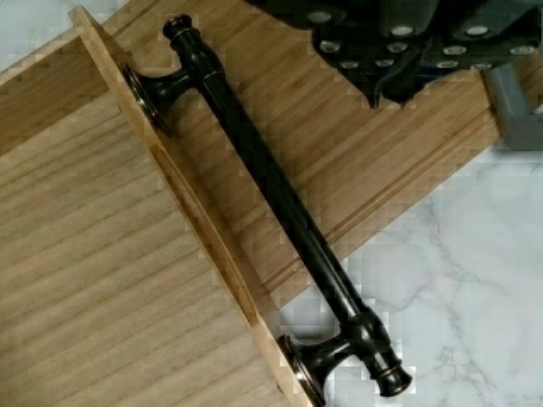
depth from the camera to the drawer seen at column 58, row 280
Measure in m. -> about 0.442m
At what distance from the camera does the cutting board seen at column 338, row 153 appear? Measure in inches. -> about 17.1in
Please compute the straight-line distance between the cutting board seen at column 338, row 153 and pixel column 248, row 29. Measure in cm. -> about 13.3cm
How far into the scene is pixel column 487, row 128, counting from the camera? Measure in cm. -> about 42.4cm
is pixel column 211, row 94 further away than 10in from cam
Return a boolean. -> true
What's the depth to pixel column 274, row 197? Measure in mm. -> about 371mm
